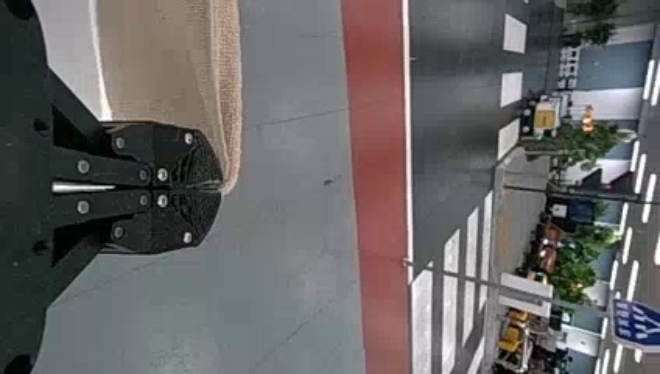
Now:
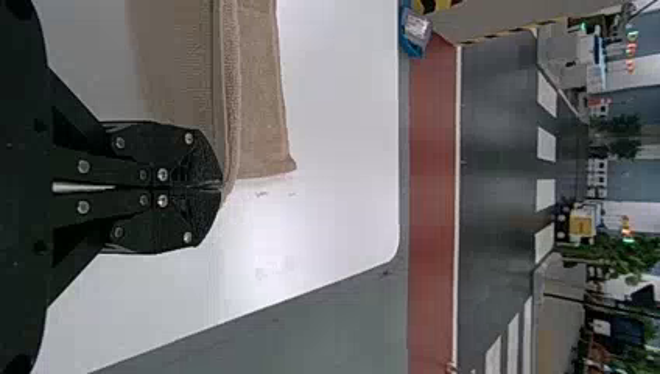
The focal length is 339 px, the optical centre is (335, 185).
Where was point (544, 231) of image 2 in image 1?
[508, 127]
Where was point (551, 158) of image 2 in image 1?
[520, 49]
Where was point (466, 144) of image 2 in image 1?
[418, 39]
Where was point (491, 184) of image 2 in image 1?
[448, 82]
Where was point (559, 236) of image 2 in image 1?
[524, 130]
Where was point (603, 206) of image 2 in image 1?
[570, 97]
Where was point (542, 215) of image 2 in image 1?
[507, 111]
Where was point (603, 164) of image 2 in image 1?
[575, 52]
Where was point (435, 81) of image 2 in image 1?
out of view
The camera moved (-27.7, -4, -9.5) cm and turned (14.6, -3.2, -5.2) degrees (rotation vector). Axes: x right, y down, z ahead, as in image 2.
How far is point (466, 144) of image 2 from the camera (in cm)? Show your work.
In image 1: (418, 39)
Lens distortion: small
With the camera's turn undone = (418, 39) rotated by (-14.6, 3.2, 5.2) degrees = (440, 140)
Shift in x = 440 - 466 = -26 px
Pixels from centre = 440 - 335 = 105 px
Depth = (focal length · move right - pixels from centre · move ahead) / shift = (339 · (-27.7) - 105 · (-9.5)) / (-26) = (-9390.3 - (-997.5)) / (-26) = -8392.8 / (-26) = 322.8 cm
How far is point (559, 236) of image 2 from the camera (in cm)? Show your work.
In image 1: (524, 130)
Lens distortion: small
With the camera's turn undone = (524, 130) rotated by (-14.6, 3.2, 5.2) degrees = (550, 235)
Shift in x = 550 - 559 = -9 px, too small to triangulate
Depth ≈ 762.4 cm
